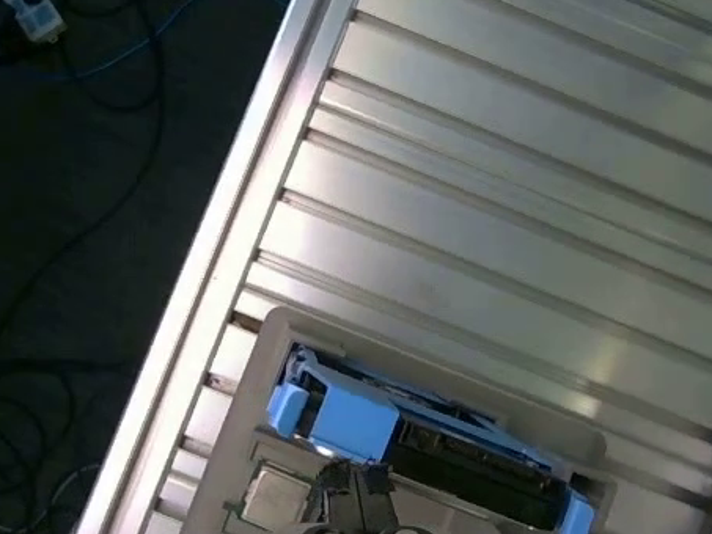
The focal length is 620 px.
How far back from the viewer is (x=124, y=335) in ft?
3.76

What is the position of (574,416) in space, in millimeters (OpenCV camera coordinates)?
(132, 91, 385)

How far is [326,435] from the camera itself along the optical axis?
0.21 m

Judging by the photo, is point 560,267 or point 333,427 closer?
point 333,427

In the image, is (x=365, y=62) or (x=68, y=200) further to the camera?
(x=68, y=200)

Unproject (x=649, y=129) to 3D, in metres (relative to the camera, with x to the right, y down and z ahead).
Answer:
(0.181, -0.085, 0.395)

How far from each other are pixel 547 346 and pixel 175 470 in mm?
235

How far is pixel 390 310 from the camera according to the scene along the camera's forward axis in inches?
14.80

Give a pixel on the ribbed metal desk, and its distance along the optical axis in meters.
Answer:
[517,193], 0.386 meters

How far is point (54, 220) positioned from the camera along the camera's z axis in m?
1.14

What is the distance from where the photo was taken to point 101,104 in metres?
1.16

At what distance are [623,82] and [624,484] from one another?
0.808 feet

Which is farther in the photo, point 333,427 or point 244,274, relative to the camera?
point 244,274

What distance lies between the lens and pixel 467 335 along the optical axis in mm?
380

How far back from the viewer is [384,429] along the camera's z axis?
214mm

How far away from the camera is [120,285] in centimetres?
114.9

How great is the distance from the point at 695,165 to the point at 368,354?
234mm

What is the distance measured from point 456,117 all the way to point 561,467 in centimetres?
21.0
